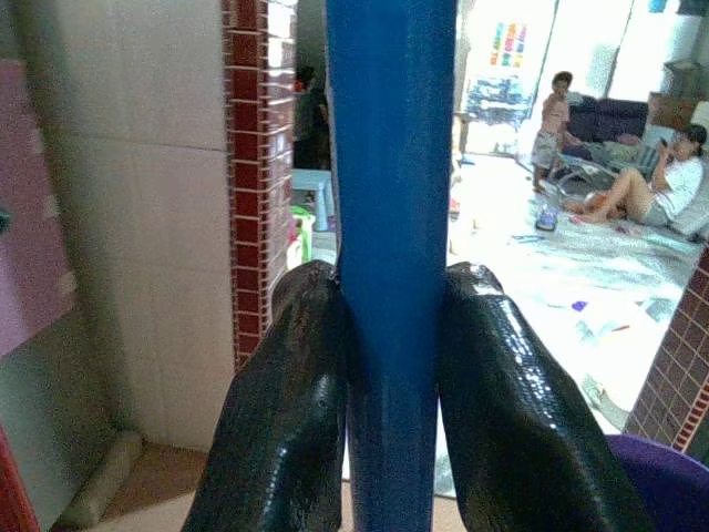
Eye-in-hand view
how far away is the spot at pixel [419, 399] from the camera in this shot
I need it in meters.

Maybe 0.089 m.

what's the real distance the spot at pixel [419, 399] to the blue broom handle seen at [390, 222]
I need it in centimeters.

Somewhere around 3.7 cm.

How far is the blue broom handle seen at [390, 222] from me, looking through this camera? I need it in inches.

2.9 in.

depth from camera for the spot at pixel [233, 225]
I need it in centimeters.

The spot at pixel [233, 225] sits about 83.5 cm away.

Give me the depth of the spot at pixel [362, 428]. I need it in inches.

Roughly 3.6 in.

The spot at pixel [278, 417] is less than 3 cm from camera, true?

no

